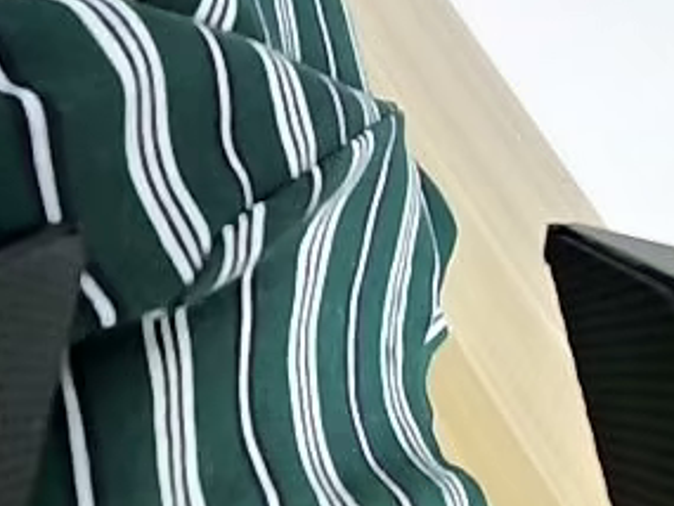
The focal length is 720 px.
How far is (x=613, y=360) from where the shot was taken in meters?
0.087

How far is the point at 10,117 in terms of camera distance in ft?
0.321

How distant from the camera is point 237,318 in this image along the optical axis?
144mm

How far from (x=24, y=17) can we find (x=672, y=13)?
58.3 cm

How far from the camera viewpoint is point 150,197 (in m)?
0.113

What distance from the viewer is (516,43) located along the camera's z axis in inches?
24.31

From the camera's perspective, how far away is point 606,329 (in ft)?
0.288

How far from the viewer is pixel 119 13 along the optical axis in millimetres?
114

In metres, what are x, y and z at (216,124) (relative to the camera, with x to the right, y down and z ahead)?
(-0.022, -0.024, 0.129)

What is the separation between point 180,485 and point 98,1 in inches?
3.29

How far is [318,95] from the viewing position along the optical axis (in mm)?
165

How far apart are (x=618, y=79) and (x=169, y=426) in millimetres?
562

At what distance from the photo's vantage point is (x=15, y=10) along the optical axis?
0.102 metres

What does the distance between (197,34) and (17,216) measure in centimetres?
5.1

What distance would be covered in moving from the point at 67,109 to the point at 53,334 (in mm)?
35

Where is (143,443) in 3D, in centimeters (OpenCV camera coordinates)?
(-3.2, 3.2, 12.0)

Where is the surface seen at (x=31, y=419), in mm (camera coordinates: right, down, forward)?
(-37, 20, 85)
